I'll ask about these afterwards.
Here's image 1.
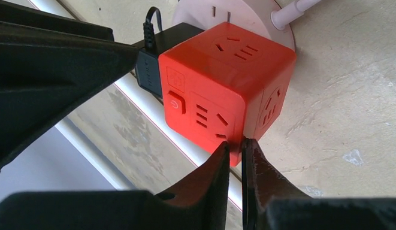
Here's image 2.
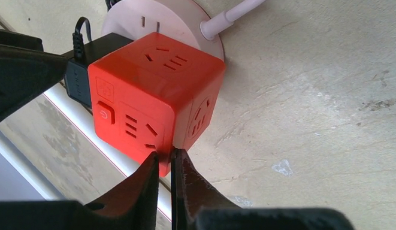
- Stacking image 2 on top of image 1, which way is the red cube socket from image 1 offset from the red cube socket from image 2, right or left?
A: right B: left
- A
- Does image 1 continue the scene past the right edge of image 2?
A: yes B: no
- B
